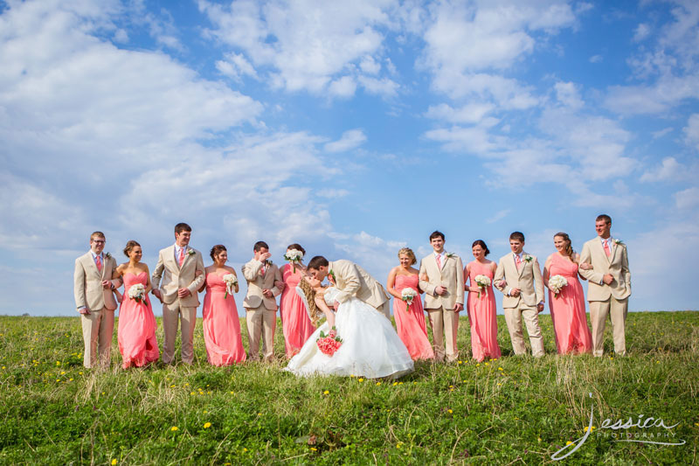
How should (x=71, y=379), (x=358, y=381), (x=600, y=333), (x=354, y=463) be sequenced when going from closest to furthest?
(x=354, y=463)
(x=358, y=381)
(x=71, y=379)
(x=600, y=333)

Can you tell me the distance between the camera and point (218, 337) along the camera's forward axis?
11914 mm

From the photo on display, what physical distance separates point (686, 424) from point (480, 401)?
2.83 metres

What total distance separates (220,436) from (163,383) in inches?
119

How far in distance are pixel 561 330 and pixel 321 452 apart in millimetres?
7996

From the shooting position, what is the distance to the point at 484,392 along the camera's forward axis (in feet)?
25.9

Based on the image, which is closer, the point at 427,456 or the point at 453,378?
the point at 427,456

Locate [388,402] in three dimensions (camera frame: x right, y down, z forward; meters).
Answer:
(0.56, 2.46, 7.37)

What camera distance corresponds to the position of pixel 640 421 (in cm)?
719

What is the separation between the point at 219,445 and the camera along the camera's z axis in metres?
6.18

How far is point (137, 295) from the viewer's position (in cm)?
1132

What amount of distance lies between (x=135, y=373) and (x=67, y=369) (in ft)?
11.0

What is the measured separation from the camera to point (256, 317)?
1212 centimetres

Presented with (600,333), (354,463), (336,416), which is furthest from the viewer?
(600,333)

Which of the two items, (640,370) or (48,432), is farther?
(640,370)

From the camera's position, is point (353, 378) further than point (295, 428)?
Yes

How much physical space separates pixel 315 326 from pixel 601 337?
22.7ft

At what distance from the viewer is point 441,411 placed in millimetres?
7219

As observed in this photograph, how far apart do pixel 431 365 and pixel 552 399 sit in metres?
2.71

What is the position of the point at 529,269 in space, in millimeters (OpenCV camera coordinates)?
(4350, 885, 12227)

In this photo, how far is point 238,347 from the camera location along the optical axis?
39.6 feet

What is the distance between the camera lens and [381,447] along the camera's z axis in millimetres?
6258

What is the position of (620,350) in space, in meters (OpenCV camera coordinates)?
(6.51, 2.81, 12.16)
